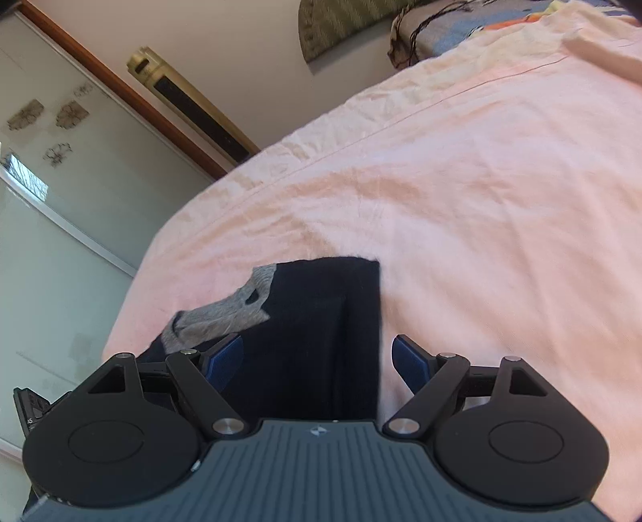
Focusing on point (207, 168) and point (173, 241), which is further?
point (207, 168)

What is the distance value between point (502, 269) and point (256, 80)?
122.1 centimetres

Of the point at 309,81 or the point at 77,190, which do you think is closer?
the point at 77,190

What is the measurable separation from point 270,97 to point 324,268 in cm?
113.7

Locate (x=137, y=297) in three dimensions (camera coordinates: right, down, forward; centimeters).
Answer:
(-38.9, 5.7, 55.5)

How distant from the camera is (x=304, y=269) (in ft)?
0.823

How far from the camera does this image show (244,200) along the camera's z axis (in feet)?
1.411

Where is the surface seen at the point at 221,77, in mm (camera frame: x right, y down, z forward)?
(-403, -798, 1004)

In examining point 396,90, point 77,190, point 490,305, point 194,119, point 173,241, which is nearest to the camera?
point 490,305

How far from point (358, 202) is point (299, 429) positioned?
0.231 metres

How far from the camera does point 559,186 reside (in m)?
0.147

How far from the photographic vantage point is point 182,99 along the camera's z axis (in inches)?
35.52

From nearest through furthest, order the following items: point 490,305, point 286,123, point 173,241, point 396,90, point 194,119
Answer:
point 490,305, point 396,90, point 173,241, point 194,119, point 286,123

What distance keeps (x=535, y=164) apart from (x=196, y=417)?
243 mm

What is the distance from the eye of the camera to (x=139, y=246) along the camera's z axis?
0.960m

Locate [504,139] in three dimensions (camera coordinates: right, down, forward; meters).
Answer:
(0.153, -0.108, 0.195)

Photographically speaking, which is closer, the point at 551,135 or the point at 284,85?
the point at 551,135

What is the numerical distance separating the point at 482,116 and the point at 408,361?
24.1cm

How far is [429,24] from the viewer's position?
1.767 feet

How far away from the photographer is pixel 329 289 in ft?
0.710

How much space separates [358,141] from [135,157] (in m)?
1.142

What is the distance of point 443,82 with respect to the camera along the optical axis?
29.1 cm

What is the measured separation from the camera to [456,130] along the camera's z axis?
23.5cm
